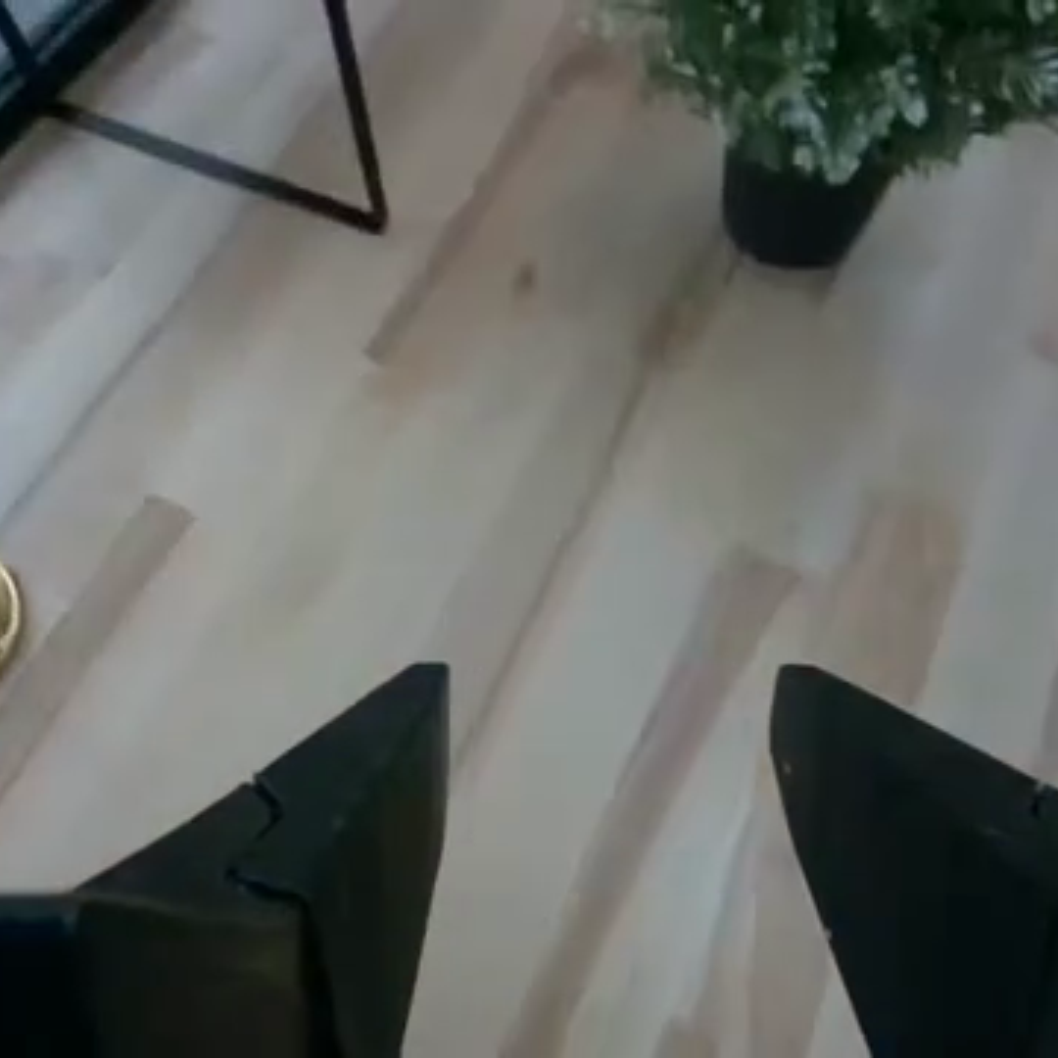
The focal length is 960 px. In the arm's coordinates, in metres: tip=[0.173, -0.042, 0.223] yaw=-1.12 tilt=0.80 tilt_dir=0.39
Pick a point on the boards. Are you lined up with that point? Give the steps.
Boards: pixel (609, 706)
Going straight down, the gripper lands at: (515, 896)
Error right in the image ≈ 0.033 m
Error up in the image ≈ 0.065 m
Image right, in the arm's axes = (cos(yaw), sin(yaw)) = (cos(-1.12), sin(-1.12)) = (0.436, -0.900)
Image up, in the arm's axes = (-sin(yaw), cos(yaw)) = (0.900, 0.436)
Move = error right * image right + error up * image up = 0.033 * (0.436, -0.900) + 0.065 * (0.900, 0.436) = (0.073, -0.001) m
Goal = tip + move = (0.173, -0.042) + (0.073, -0.001) = (0.246, -0.043) m
Distance to move = sqrt(0.073^2 + (-0.001)^2) = 0.073 m
Lined up (within 0.02 m)? 0.073 >= 0.02, so no
